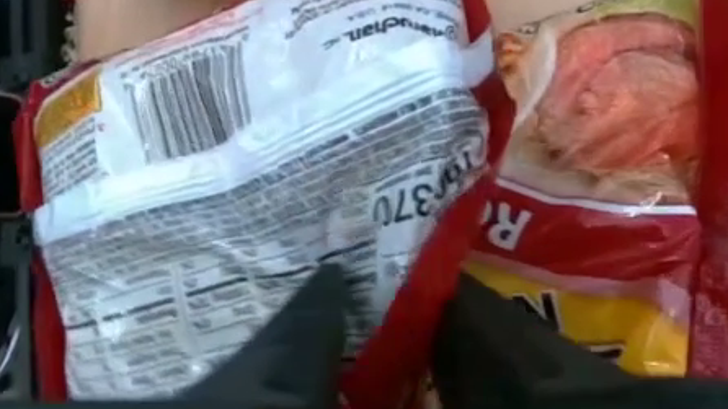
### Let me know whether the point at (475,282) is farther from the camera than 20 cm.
no

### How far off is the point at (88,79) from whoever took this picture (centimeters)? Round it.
11 cm

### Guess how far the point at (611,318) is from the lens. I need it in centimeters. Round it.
10 cm

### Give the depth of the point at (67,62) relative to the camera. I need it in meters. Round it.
0.19 m

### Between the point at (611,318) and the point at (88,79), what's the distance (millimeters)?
116 mm

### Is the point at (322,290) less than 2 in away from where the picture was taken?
no

